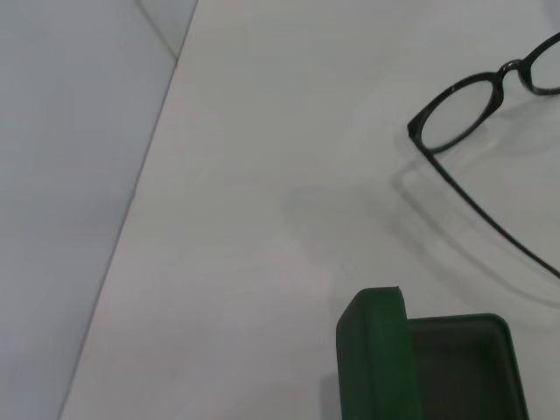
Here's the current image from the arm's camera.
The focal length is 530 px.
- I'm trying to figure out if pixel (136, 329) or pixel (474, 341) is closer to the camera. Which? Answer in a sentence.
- Pixel (474, 341) is nearer the lens.
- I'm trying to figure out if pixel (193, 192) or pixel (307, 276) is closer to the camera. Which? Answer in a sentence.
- Pixel (307, 276) is nearer the lens.
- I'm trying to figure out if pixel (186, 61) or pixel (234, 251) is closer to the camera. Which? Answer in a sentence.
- Pixel (234, 251) is nearer the lens.
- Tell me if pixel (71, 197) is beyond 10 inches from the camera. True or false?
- true
